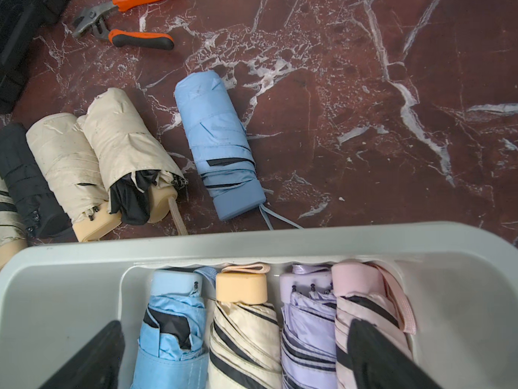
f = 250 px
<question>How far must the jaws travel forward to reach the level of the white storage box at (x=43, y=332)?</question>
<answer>I'd say 57 millimeters.</answer>
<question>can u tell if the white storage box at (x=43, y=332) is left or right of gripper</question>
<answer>It's left for the white storage box at (x=43, y=332).</answer>
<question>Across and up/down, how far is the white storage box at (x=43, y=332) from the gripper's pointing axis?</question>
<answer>The gripper should go 143 millimeters to the left and 81 millimeters down.</answer>
